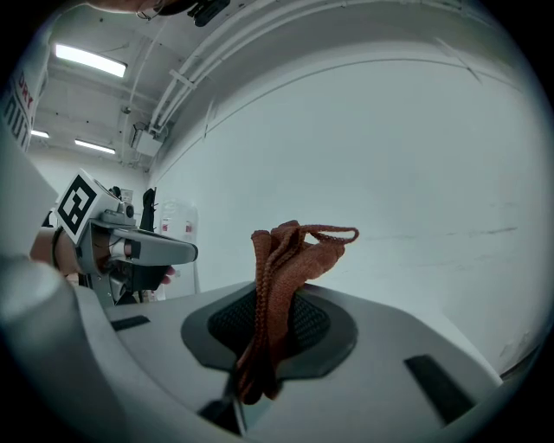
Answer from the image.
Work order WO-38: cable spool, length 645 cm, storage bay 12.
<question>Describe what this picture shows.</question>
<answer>A wide-angle indoor view shows a folded reddish-brown cloth upright near a dark textured pad, with a marker-tagged gripper device to the left and a large pale wall behind.</answer>
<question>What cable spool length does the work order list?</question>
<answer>The work order lists a cable spool length of 645 cm.</answer>
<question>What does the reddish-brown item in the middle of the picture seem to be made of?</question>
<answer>Soft woven or knitted fabric</answer>
<question>Checking: how far is the cloth at (290,254) from my camera right now in m? Just the number.</question>
<answer>0.092</answer>
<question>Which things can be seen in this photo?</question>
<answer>A bunched reddish-brown cloth, a gripper device with a black-and-white square marker, a pale wall, ceiling pipes and bright strip lights are in view.</answer>
<question>In terms of distance from the camera, by what margin does the spot at (292,103) exceed the spot at (386,136) in m? Just the number.</question>
<answer>0.280</answer>
<question>I'd like to know which is nearer the camera: the spot at (360,150) or the spot at (275,315).</question>
<answer>spot at (275,315)</answer>
